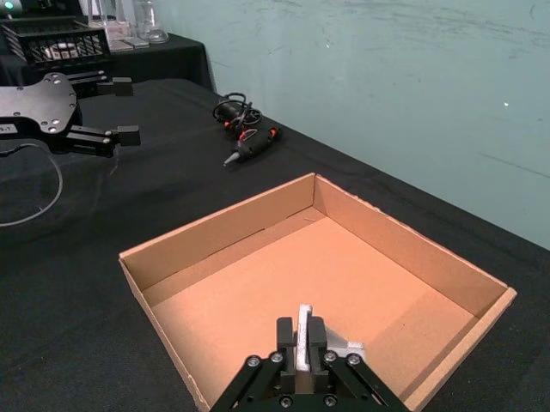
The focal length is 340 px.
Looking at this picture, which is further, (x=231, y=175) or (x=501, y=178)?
(x=501, y=178)

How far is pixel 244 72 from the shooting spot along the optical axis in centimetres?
108.9

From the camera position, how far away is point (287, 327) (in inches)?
5.82

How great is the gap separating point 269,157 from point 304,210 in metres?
0.132

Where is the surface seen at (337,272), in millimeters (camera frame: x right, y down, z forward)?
(54, 57, 293)

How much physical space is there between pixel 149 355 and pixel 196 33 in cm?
127.1

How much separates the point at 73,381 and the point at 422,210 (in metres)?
0.347

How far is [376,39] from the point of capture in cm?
67.5

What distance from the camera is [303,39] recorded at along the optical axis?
83.2 centimetres

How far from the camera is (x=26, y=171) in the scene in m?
0.428

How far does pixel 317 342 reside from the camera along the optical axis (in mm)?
140

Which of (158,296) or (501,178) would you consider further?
(501,178)

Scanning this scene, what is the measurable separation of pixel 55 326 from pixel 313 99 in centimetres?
77.8

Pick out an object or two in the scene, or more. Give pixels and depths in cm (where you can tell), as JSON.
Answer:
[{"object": "box floor", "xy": [284, 284], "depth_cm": 28.1}, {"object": "angle iron", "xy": [344, 350]}]

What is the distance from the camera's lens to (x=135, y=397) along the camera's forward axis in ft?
0.682

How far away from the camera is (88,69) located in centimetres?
100.2

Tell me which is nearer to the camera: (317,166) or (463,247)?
(463,247)

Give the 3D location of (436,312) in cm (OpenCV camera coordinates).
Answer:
(12.5, 8.2, 26.0)
